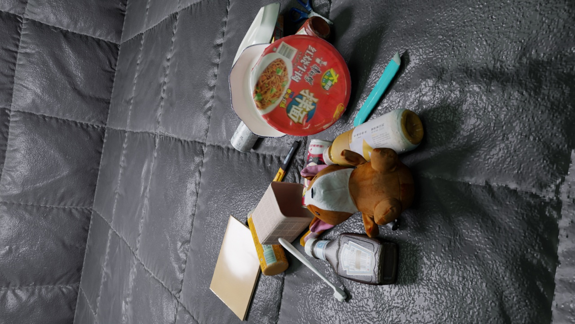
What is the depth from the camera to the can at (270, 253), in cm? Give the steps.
Edges: (252, 210), (272, 275)
True size across the view ≈ 15.0 cm
Apparent size = √((272 - 252)² + (275 - 210)²) = 68 px
Focal length ≈ 410 px
Distance = focal length · true size / apparent size = 410 · 15.0 / 68 = 90.4 cm
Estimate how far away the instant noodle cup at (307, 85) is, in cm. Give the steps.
Edges: (300, 34), (300, 136)
True size across the view ≈ 19.9 cm
Apparent size = 136 - 34 = 102 px
Distance = focal length · true size / apparent size = 410 · 19.9 / 102 = 80.0 cm
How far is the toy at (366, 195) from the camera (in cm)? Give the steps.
Edges: (304, 194), (414, 194)
True size across the view ≈ 17.9 cm
Apparent size = 414 - 304 = 110 px
Distance = focal length · true size / apparent size = 410 · 17.9 / 110 = 66.7 cm
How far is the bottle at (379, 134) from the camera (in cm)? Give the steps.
Edges: (323, 153), (423, 128)
True size across the view ≈ 17.5 cm
Apparent size = √((423 - 323)² + (153 - 128)²) = 103 px
Distance = focal length · true size / apparent size = 410 · 17.5 / 103 = 69.7 cm
